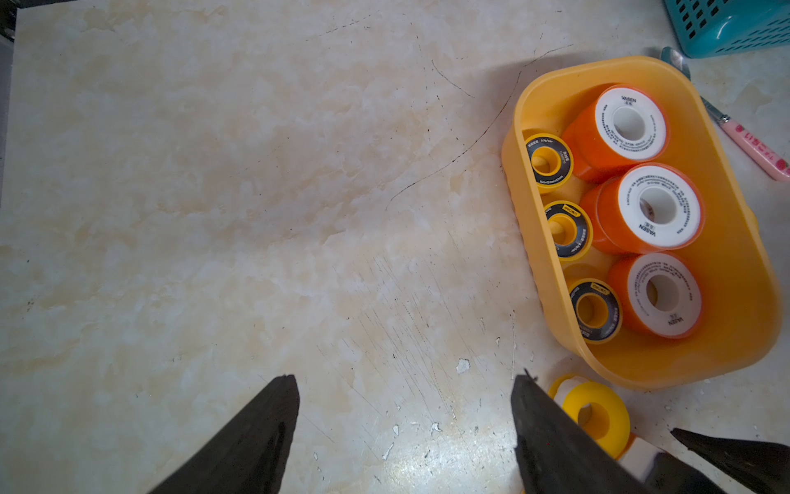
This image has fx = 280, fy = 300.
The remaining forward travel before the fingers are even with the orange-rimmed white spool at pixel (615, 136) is 18.6 cm.
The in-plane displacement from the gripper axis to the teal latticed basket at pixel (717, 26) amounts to 31.8 cm right and 14.1 cm up.
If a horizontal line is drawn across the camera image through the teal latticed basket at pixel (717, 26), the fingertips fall below it.
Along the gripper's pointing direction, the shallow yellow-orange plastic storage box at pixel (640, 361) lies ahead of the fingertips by 9.8 cm.
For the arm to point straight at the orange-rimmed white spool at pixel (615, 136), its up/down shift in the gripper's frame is 5.5 cm up.
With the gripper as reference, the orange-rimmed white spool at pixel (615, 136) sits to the right.
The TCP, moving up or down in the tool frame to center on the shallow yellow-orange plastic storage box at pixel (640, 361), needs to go 9.9 cm down.
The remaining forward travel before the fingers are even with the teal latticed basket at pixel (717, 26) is 27.0 cm.
